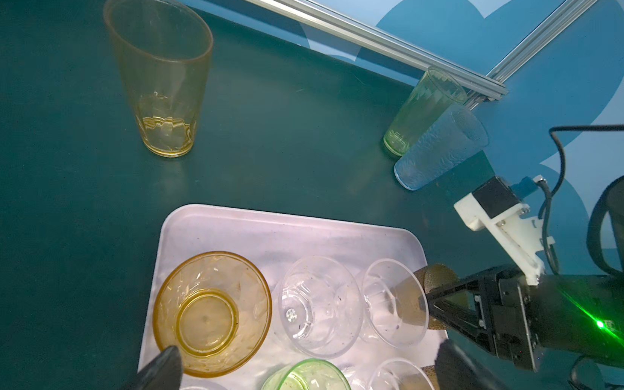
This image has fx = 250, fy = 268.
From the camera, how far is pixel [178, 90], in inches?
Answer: 9.3 inches
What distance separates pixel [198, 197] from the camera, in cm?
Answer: 30.0 centimeters
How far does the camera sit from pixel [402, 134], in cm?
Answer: 48.2 centimeters
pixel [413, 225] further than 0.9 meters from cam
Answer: No
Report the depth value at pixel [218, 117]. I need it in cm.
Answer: 36.6 centimeters
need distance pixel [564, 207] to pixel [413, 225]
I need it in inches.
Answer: 16.7 inches
